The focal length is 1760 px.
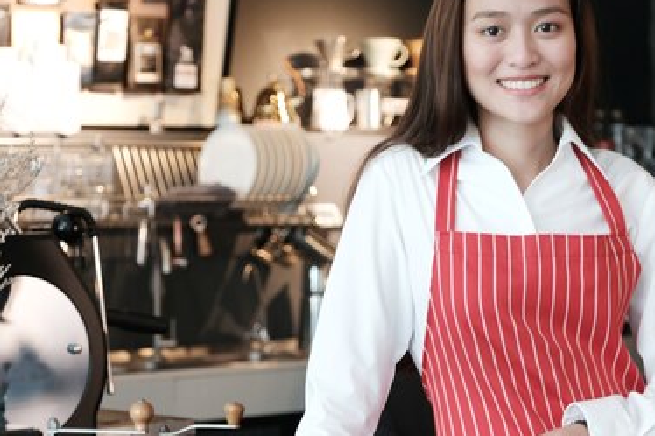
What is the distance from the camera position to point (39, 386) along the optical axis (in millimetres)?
2734

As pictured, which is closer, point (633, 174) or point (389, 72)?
point (633, 174)

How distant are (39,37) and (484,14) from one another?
3.63m

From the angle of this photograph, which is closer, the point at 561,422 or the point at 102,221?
the point at 561,422

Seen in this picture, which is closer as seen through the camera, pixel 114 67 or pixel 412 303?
pixel 412 303

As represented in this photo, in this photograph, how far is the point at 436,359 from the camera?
6.95 feet

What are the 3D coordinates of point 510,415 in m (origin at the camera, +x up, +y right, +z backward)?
(-0.23, 0.22, -2.06)

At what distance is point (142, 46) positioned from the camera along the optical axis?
5.85 meters

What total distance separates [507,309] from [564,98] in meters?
0.32

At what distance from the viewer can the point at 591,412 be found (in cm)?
202

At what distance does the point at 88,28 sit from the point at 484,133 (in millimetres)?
3671

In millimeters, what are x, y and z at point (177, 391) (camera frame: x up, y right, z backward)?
(-518, -448, -5247)

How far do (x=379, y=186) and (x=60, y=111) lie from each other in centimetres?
336

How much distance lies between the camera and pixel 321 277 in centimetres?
596

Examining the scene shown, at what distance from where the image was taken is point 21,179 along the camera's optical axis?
231 centimetres

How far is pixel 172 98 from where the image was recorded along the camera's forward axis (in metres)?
5.89

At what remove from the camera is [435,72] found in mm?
2169

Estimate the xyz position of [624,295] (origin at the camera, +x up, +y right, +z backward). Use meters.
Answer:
(-0.09, 0.36, -2.14)

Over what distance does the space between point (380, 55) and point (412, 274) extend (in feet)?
13.7

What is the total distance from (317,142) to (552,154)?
3.81m

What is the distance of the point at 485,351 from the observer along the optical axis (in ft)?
6.84
